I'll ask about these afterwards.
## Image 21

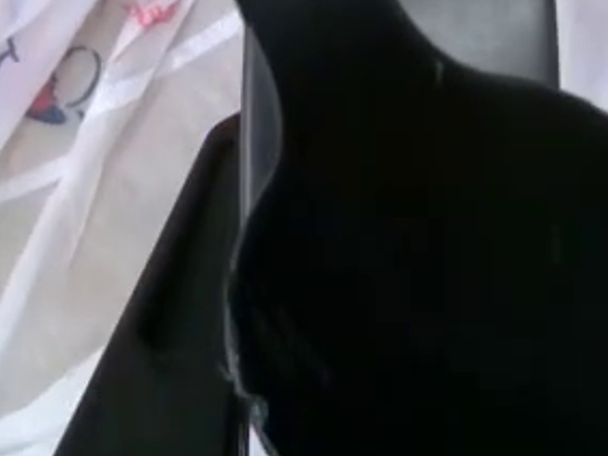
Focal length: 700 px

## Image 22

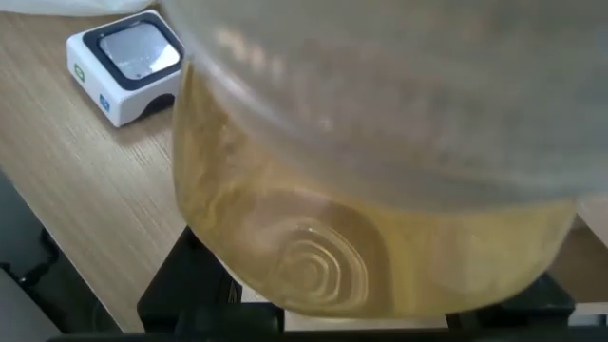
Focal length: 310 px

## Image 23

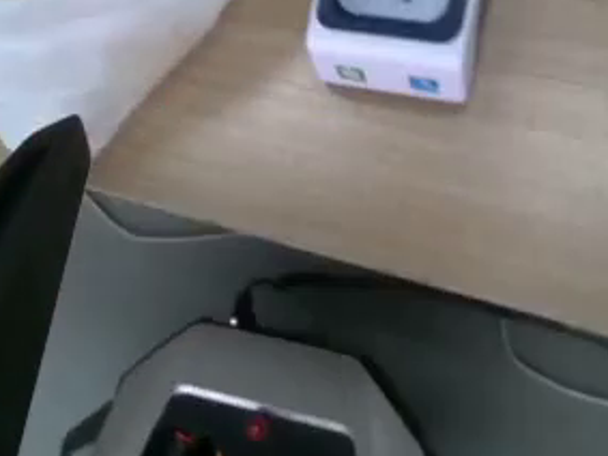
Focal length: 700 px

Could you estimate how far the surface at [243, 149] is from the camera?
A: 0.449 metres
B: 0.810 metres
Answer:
A
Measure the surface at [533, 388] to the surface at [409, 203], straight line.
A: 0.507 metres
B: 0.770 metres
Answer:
B
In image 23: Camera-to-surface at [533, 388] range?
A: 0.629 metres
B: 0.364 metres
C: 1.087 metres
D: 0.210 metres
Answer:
C
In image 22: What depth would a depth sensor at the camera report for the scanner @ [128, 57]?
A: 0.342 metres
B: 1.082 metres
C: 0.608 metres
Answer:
A
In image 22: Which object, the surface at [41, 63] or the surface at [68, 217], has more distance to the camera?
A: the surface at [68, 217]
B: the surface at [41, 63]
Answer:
B
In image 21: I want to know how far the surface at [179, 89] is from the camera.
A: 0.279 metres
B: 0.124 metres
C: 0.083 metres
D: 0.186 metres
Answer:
A
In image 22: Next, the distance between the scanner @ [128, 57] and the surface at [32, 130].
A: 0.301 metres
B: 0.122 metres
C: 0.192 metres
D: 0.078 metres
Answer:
B
